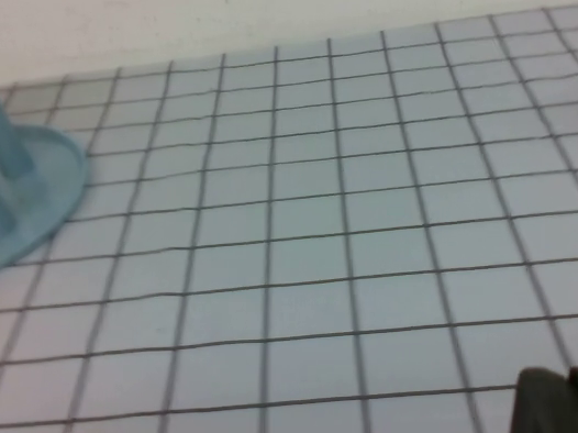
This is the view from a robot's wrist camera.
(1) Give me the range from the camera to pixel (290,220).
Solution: It's 17.2 inches away.
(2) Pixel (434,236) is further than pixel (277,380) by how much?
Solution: Roughly 2.7 inches.
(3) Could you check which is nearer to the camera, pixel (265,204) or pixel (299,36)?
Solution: pixel (265,204)
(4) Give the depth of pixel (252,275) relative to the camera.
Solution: It's 15.8 inches away.
